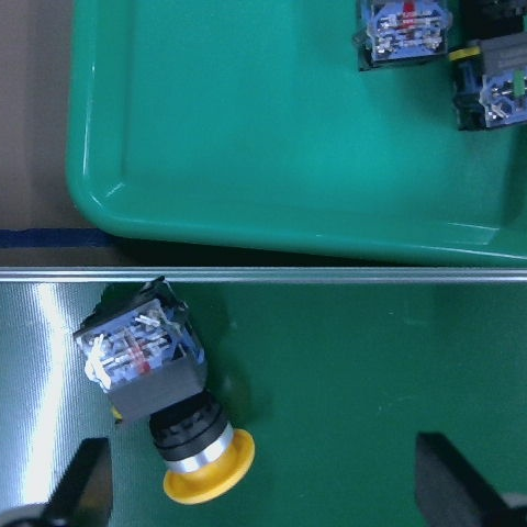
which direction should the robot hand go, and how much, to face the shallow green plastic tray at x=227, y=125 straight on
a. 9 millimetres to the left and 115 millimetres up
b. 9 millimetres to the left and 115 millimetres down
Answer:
a. 9 millimetres to the left and 115 millimetres up
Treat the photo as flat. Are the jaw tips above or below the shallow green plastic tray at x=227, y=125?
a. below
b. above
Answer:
a. below
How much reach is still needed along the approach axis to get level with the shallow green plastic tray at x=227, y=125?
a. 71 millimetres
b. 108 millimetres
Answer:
b. 108 millimetres
